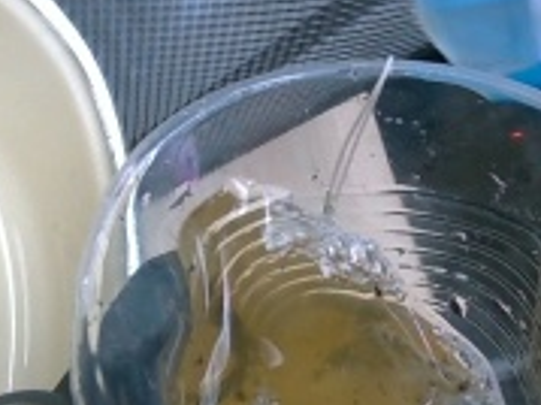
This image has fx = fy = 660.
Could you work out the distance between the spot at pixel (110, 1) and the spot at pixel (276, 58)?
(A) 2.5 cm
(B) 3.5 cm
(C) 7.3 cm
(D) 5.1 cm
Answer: (D)
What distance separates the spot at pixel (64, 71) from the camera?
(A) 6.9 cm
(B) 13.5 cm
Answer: (B)
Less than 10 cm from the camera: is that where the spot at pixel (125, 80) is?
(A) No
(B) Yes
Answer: (A)
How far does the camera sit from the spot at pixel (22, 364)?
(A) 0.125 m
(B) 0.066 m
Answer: (A)
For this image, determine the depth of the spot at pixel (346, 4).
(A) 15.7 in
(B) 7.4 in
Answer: (B)
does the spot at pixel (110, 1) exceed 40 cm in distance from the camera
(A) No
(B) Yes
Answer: (A)
